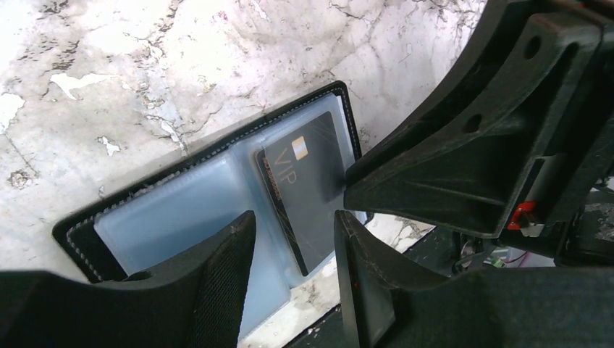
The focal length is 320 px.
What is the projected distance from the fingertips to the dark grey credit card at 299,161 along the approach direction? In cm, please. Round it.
4 centimeters
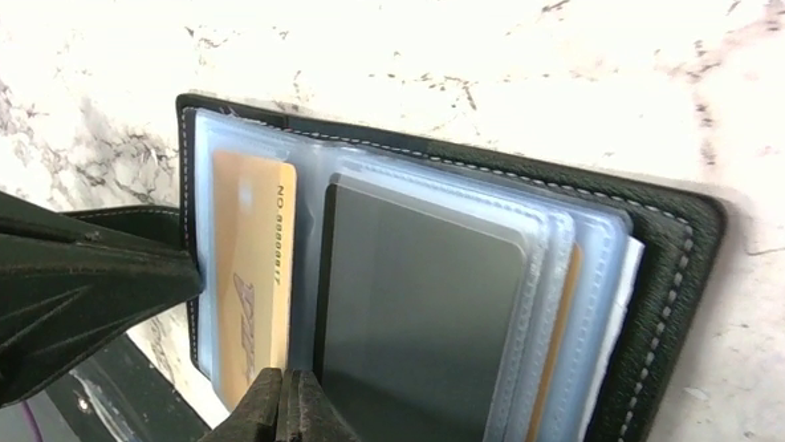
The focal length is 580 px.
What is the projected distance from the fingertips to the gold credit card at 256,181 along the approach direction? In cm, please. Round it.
5 centimeters
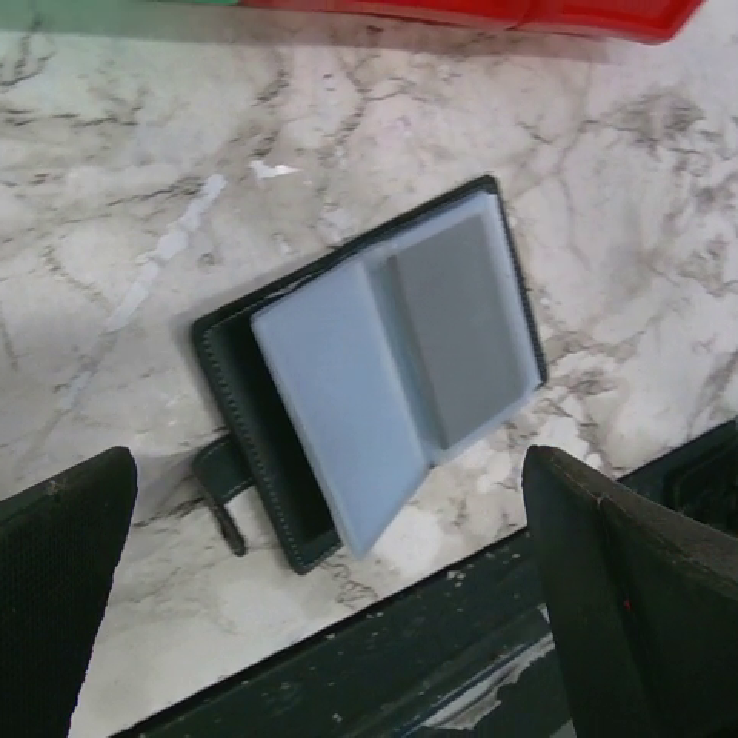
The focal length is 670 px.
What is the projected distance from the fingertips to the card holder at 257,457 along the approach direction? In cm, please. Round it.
4 centimeters
